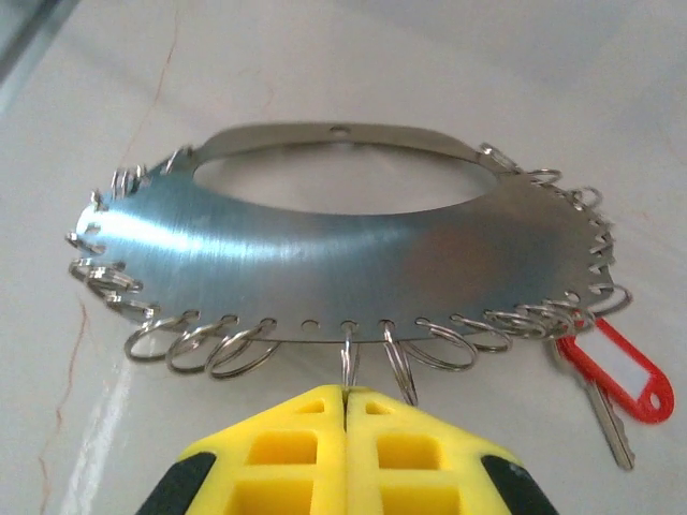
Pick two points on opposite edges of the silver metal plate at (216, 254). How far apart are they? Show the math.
Real span ≈ 17.1 cm
Edge pixels: (76, 232), (597, 232)
Span in pixels = 597 − 76 = 521 px
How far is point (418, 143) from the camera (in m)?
0.189
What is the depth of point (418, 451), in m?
0.072
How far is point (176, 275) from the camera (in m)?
0.115
